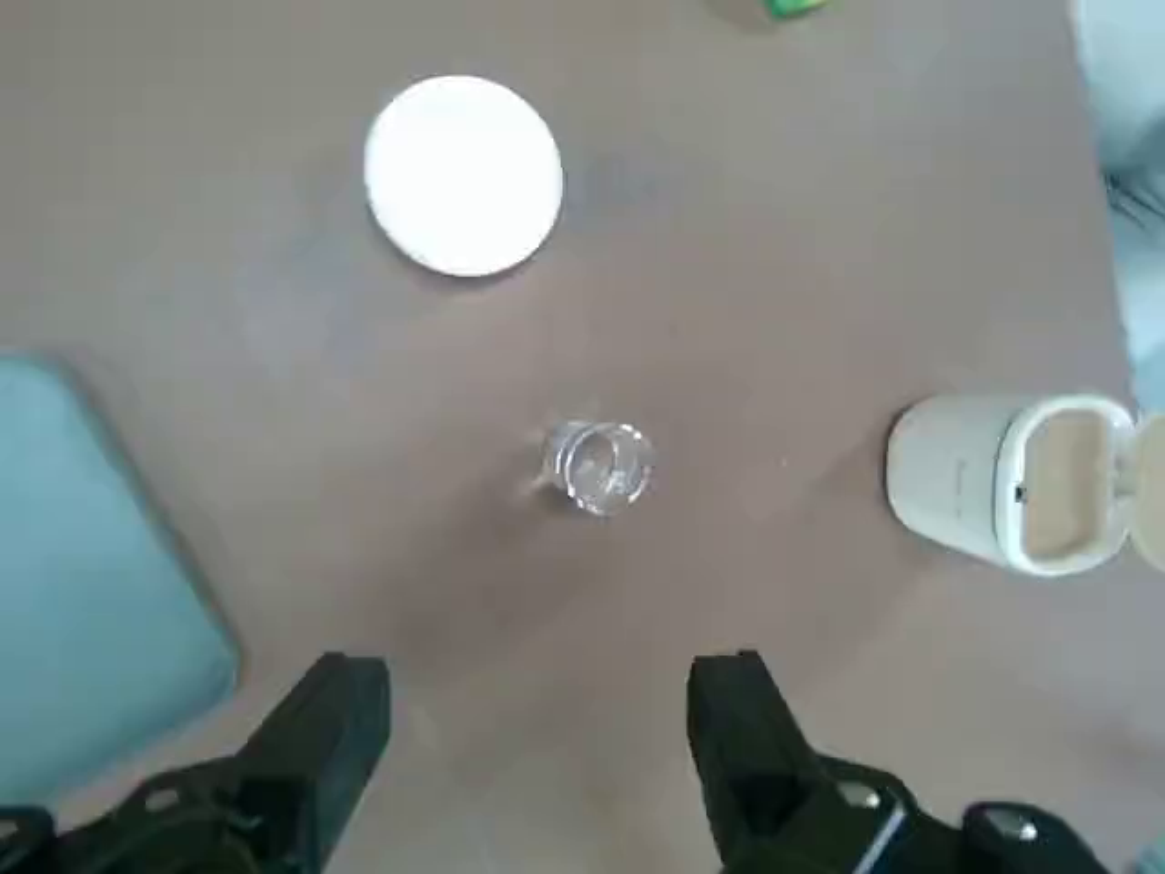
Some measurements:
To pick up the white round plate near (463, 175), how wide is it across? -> 0.122 m.
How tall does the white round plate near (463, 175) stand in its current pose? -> 0.042 m.
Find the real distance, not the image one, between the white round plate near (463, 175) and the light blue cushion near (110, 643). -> 0.368 m.
